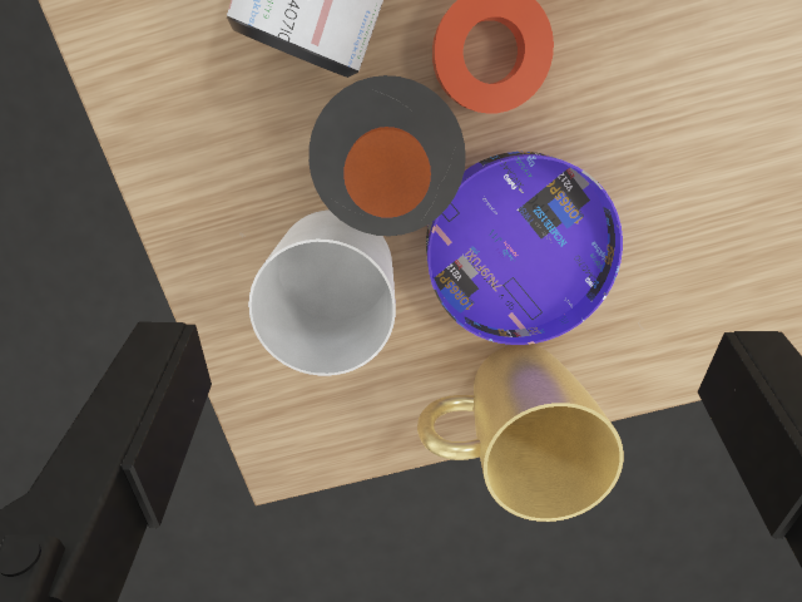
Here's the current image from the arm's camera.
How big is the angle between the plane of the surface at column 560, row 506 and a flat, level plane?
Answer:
About 89 deg
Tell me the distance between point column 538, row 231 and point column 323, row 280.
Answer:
About 13.2 cm
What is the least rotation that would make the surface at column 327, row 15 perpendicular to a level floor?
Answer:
About 65 deg
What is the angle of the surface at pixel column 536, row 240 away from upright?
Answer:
About 90 deg
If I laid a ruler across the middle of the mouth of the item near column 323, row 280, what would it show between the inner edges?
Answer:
About 7.0 cm
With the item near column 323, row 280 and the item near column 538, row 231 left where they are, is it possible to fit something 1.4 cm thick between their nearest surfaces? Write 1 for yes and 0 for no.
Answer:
1
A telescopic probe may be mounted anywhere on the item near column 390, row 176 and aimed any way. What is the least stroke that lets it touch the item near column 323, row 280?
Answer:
About 1.4 cm
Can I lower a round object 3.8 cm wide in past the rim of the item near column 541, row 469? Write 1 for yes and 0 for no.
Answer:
1
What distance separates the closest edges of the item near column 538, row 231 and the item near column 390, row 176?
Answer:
About 1.2 cm
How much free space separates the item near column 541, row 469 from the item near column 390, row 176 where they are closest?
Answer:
About 11.1 cm
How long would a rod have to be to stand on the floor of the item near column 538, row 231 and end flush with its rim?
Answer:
About 2.0 cm
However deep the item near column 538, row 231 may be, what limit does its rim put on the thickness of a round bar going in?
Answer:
About 10.8 cm
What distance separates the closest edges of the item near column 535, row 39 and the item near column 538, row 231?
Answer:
About 2.4 cm
